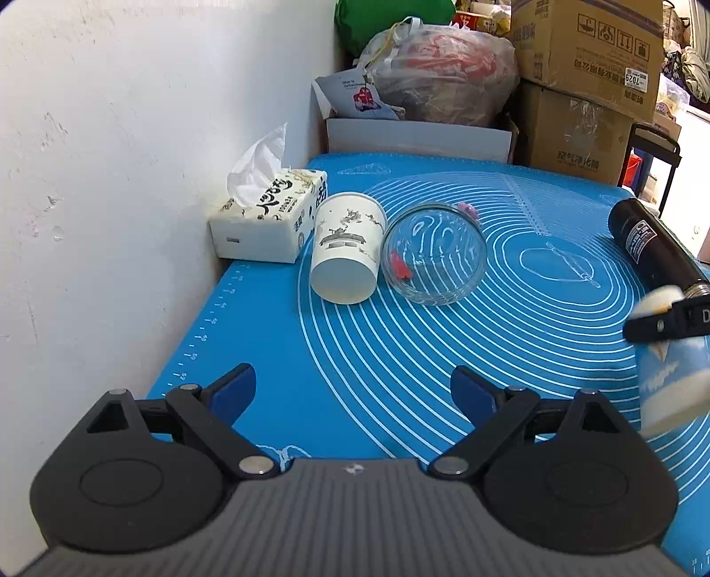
The blue mat near (510,346) is at a depth of 23 centimeters.
The white printed paper cup near (345,249) measures 5 centimeters across.
Comparing how far the tissue box near (266,216) and the white printed paper cup near (345,249) are from the camera, the farther is the tissue box.
